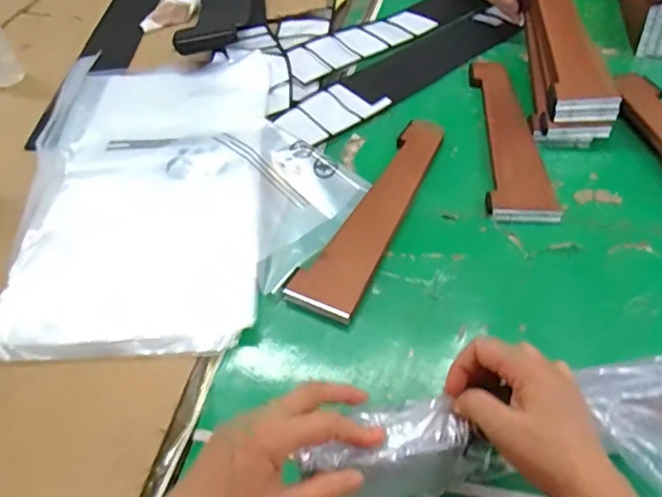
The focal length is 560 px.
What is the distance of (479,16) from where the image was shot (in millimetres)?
968

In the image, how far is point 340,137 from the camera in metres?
0.776

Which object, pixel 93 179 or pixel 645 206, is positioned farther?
pixel 93 179

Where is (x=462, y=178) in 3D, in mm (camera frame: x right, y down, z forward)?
(164, -88, 696)

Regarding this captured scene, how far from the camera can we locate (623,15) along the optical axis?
0.893 meters

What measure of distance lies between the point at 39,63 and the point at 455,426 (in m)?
0.900

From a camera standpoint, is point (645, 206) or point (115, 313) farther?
point (645, 206)

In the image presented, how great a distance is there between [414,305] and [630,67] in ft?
1.847

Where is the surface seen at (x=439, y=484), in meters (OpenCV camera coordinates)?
(0.083, 0.181, 0.429)

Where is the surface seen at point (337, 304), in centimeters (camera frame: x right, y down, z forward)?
(0.6, 5.8, 57.1)

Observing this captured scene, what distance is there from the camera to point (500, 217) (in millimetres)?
648

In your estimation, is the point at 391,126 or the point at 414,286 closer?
the point at 414,286

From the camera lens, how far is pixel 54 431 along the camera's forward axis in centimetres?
50.5

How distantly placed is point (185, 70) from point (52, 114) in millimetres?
218

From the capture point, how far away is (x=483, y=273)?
0.601 meters

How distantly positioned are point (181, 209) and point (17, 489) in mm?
331

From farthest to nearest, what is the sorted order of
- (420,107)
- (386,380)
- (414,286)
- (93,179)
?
(420,107)
(93,179)
(414,286)
(386,380)

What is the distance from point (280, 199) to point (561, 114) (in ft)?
1.228

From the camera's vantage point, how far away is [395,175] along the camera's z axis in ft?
2.302

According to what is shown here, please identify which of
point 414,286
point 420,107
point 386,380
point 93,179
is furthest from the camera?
point 420,107

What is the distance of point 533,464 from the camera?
35.0 centimetres

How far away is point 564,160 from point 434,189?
17.8cm

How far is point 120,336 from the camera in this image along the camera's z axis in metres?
0.569
